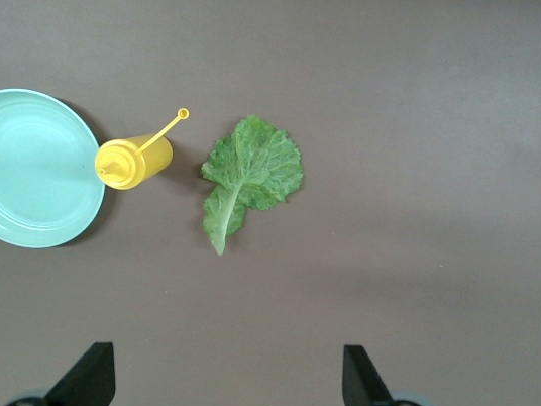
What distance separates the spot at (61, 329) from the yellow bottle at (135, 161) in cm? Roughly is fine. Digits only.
35
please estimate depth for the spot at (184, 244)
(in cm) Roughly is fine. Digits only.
53
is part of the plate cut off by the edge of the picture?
yes, on the left side
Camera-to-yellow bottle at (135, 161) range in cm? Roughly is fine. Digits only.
35
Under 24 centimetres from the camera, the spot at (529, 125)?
no
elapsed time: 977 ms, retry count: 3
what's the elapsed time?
the elapsed time is 977 ms.
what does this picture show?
it shows a turquoise plate, a yellow bottle and a leafy green on a grayish-brown surface, with dark gripper fingers at the bottom edge.
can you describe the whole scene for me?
a plain grayish-brown surface holds a light turquoise plate, a yellow squeeze-style bottle and a green leaf that looks like lettuce. the plate is cut off by the left edge, with the bottle right beside it and the leaf to the bottle's right. two dark gripper fingers poke in at the bottom, and the right side of the surface is mostly empty.
